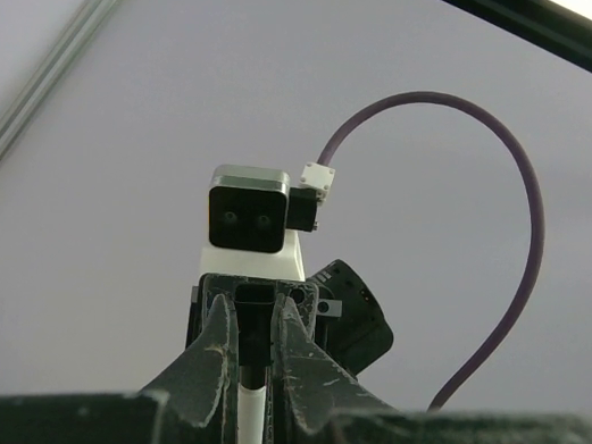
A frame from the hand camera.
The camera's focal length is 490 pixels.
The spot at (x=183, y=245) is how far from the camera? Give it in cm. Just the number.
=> 74.2
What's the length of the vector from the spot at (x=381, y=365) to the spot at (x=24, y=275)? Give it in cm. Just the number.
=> 56.5
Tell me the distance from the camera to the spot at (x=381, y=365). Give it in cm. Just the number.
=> 69.9
